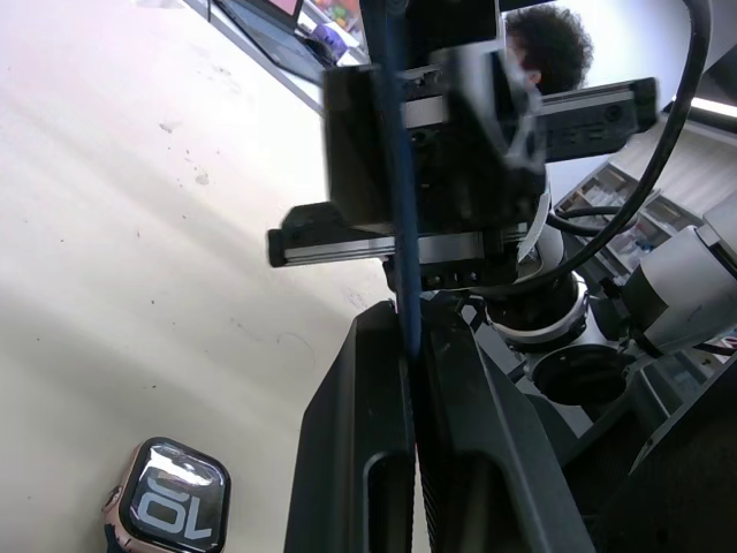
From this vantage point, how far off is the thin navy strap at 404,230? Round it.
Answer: 7 cm
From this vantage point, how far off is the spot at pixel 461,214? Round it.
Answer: 11 cm
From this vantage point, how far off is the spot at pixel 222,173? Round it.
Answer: 32 cm
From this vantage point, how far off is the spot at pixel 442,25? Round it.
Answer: 12 cm
